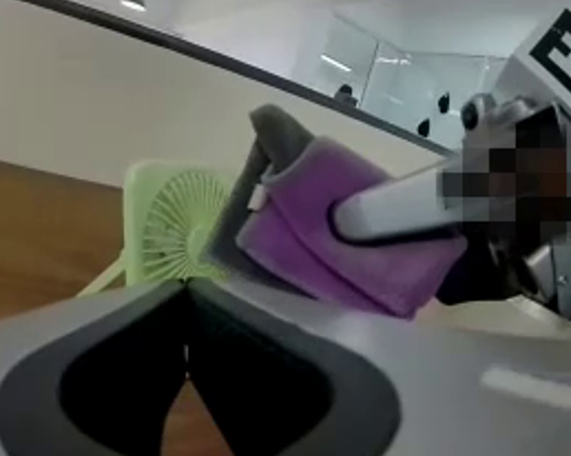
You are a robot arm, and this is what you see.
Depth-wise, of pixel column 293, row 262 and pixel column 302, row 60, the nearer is pixel column 293, row 262.
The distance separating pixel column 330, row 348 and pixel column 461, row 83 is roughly 459 cm.
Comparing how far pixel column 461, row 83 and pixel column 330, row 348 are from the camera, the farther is pixel column 461, row 83.
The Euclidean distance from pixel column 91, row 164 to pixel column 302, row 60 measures 369 cm.
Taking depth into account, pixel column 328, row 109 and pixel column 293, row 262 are 58 cm apart.
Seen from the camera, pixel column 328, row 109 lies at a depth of 70 cm.
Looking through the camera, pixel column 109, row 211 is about 43 cm away.
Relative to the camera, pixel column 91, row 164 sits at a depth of 48 cm.
